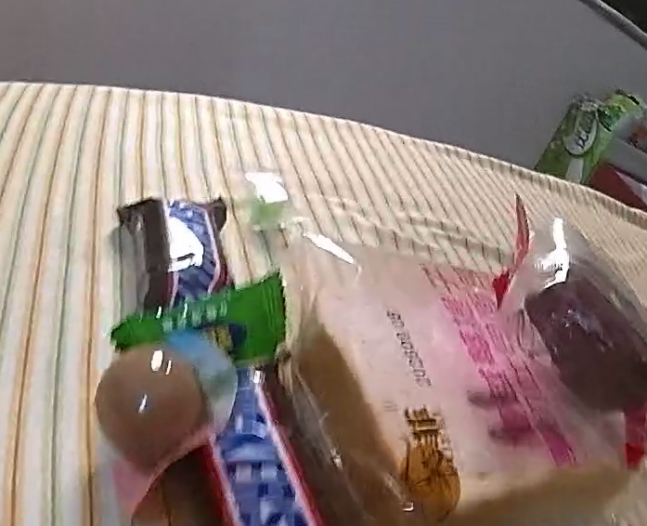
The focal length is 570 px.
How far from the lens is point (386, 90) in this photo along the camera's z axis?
0.797 m

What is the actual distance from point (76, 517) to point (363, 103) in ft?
2.487

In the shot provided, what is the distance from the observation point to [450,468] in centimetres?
11.6

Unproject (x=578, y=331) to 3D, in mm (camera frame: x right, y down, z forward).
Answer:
(72, 15, 149)

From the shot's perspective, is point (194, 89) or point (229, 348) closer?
point (229, 348)

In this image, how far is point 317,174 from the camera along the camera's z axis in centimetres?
27.8

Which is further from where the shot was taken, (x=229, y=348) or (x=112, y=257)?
(x=112, y=257)

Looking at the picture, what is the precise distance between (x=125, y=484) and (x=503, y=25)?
0.833 metres

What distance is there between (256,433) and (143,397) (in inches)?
1.02

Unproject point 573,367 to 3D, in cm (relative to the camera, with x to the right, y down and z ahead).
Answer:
(7.3, 2.6, 15.4)

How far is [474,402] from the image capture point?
5.26 inches

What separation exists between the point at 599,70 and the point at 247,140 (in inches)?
32.19

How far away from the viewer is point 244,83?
72.7 centimetres

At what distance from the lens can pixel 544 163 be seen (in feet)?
3.139

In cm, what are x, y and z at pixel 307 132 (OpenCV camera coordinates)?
(-0.7, -7.3, 31.2)

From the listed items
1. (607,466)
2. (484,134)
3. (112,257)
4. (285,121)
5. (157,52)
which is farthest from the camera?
(484,134)

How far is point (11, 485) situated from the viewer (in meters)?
0.108

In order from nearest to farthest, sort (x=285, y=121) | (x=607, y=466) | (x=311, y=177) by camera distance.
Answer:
(x=607, y=466), (x=311, y=177), (x=285, y=121)

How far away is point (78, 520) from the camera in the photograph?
108 mm

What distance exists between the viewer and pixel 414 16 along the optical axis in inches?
28.68

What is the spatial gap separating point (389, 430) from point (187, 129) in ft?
0.652

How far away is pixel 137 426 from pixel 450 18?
0.772 meters
